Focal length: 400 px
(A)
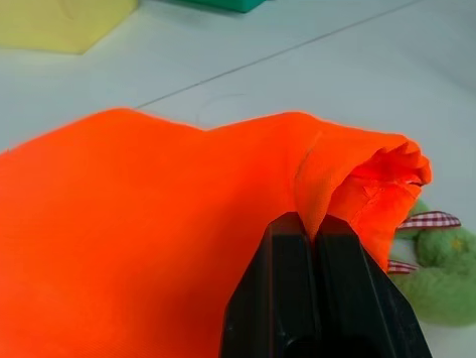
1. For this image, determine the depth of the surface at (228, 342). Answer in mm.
It's roughly 61 mm from the lens.
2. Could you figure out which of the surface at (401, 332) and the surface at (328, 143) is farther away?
The surface at (328, 143) is the farther one.
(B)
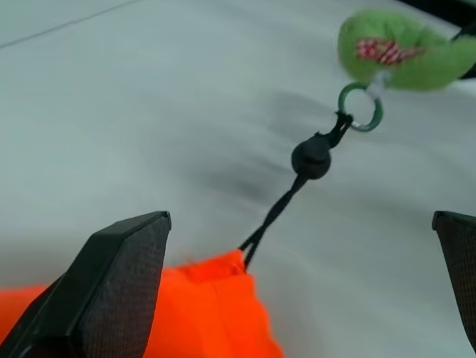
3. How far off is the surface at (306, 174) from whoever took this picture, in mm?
Somewhere near 159 mm.
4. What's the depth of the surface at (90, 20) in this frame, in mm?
About 304 mm from the camera.
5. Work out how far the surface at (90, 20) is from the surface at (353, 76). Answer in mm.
206 mm
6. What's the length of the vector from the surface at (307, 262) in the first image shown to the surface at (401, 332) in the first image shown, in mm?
Roughly 19 mm in a straight line.
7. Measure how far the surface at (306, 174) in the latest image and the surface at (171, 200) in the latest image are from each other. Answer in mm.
It comes to 65 mm.
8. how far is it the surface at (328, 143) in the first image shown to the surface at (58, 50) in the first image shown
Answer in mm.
Best guess: 306 mm.
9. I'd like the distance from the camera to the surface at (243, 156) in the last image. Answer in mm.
About 224 mm.
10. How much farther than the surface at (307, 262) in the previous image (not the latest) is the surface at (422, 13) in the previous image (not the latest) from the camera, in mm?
265 mm, approximately.
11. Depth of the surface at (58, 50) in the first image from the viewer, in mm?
It's 344 mm away.
